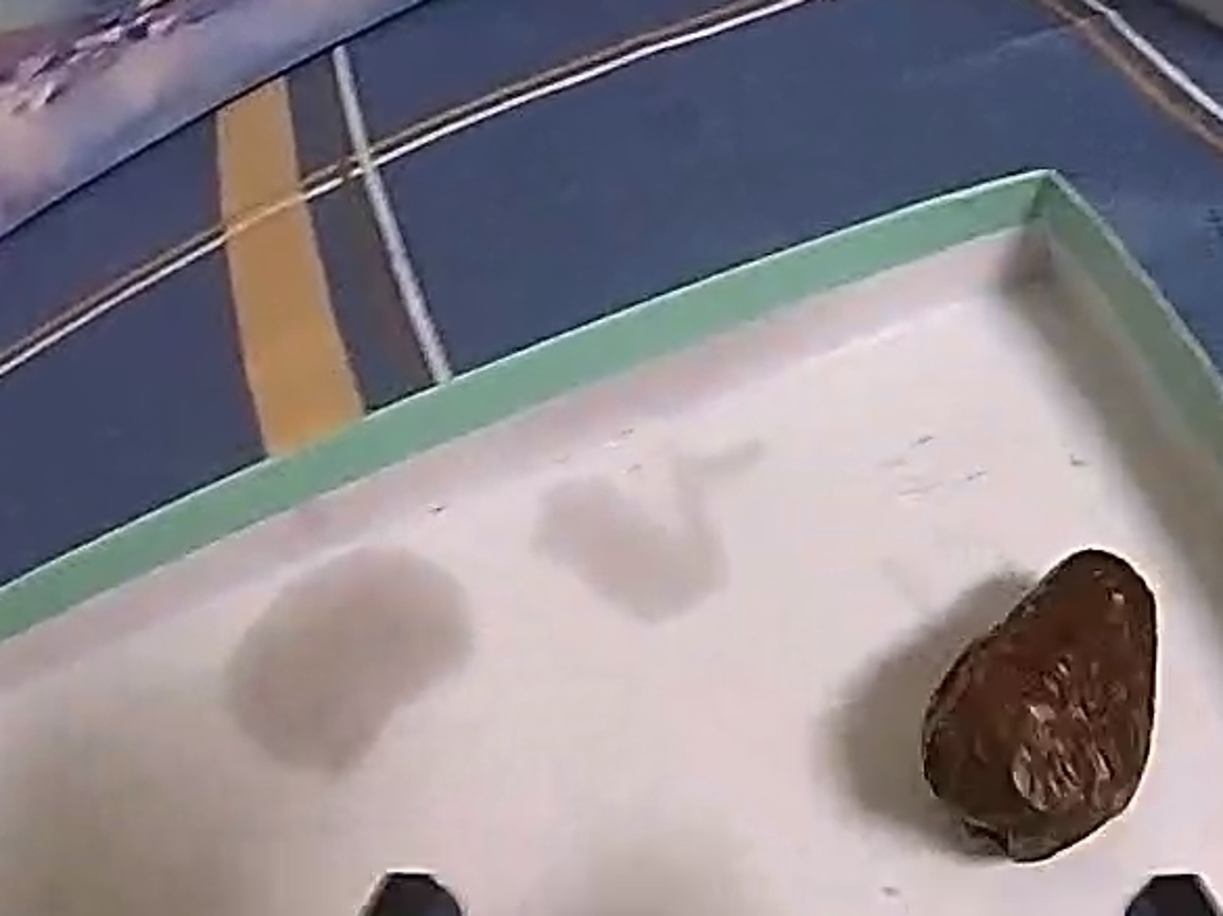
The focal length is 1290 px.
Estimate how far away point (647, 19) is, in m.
0.35
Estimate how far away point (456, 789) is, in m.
0.24
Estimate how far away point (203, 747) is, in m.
0.25
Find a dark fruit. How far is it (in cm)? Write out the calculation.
Location: (1050, 703)
Edge pixels: (989, 632), (1135, 794)
Span in pixels = √((1135 − 989)² + (794 − 632)²) = 218 px
True span ≈ 3.5 cm
Depth = focal length × true span / span in pixels = 1290 × 3.5 / 218 = 20.7 cm
